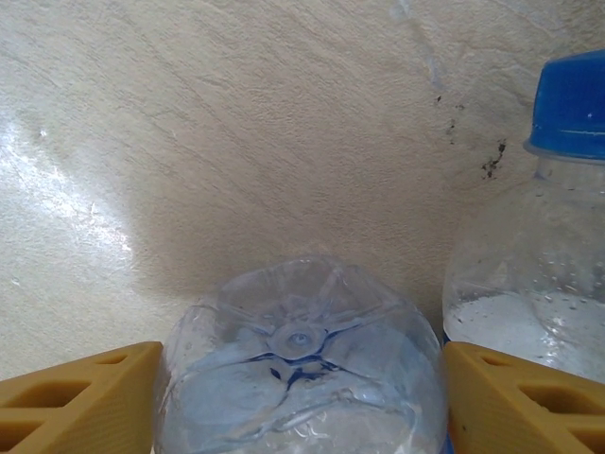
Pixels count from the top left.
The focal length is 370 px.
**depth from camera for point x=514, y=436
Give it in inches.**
It's roughly 2.4 inches from the lens.

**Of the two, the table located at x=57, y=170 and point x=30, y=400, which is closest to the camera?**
It looks like point x=30, y=400 is nearer.

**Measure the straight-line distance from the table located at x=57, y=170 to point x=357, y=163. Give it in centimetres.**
Approximately 7.6 centimetres.

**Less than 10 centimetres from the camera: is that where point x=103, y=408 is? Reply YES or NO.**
YES

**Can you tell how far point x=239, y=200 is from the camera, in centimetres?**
10.0 centimetres.

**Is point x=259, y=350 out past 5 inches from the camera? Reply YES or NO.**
NO

